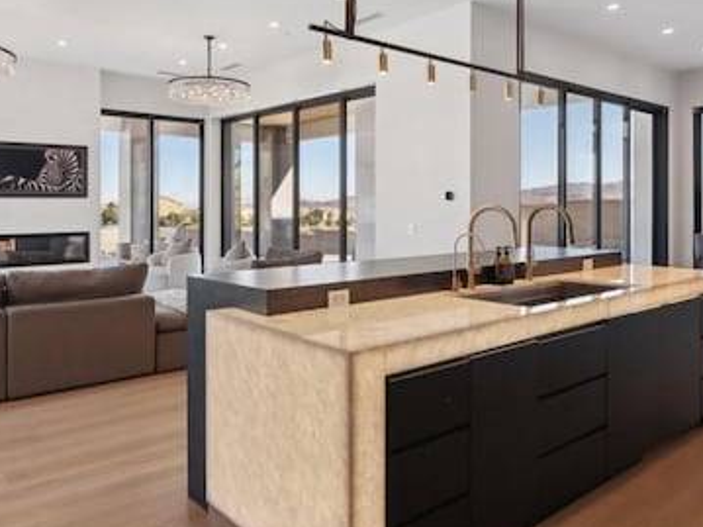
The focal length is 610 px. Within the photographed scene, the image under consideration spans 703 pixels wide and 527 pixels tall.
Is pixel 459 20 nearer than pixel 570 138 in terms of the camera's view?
Yes

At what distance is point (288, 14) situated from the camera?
6463 millimetres

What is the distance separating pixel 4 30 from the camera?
6.77m

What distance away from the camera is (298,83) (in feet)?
28.8

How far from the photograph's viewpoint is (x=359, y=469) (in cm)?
184

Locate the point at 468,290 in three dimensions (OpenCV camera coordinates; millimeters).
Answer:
(546, 122, 3042)

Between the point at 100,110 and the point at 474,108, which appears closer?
the point at 474,108

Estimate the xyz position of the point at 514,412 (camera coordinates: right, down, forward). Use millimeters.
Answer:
(590, 545, 2421)

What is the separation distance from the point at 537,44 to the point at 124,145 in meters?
6.39

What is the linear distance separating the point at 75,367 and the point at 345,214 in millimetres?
4868

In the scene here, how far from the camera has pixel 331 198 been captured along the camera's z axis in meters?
8.77

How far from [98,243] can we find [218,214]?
7.27 ft

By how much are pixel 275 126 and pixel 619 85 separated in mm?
4921

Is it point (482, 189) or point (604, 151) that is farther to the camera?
point (604, 151)

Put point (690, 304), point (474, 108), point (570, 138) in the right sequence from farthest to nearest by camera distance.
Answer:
point (570, 138) > point (474, 108) > point (690, 304)

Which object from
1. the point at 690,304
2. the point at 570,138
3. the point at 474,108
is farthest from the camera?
the point at 570,138

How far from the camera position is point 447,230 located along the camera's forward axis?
6575 mm

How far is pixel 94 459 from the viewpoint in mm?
3178

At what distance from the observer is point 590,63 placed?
7.92 meters

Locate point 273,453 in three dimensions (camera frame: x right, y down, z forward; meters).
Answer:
(-0.27, 0.63, 2.09)

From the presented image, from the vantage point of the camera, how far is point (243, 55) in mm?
8389

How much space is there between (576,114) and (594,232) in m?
1.60

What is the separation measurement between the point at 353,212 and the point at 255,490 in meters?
6.49
